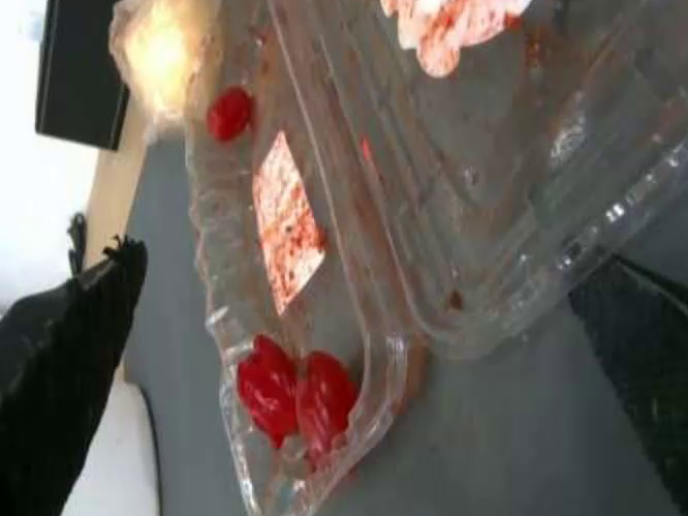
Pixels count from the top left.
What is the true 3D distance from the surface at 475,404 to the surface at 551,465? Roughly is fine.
26 millimeters.

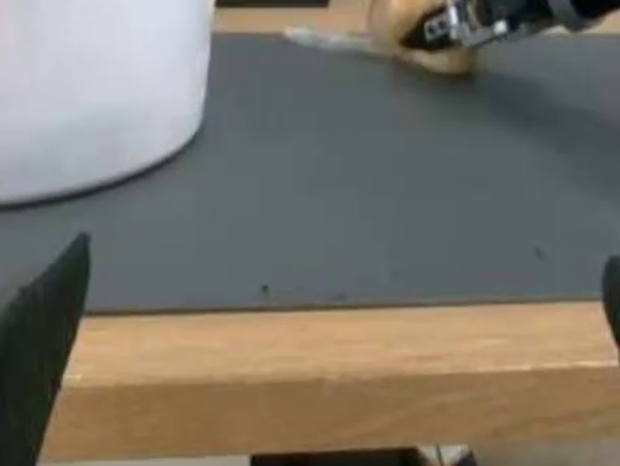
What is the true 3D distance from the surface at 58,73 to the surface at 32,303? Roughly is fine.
189 millimeters.

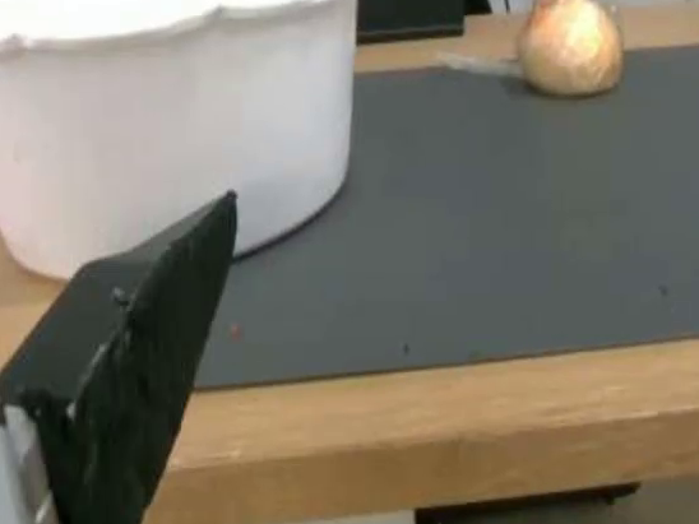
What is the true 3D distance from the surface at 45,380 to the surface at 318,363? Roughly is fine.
170 millimeters.

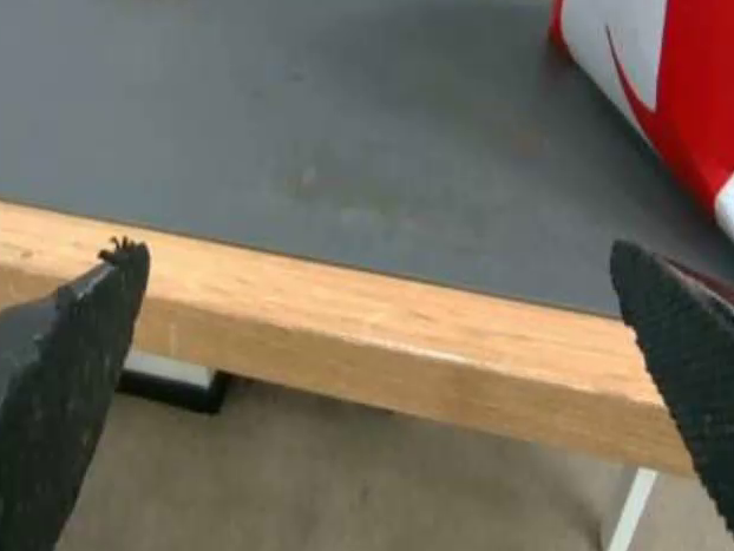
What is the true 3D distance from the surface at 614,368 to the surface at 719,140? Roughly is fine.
87 millimeters.

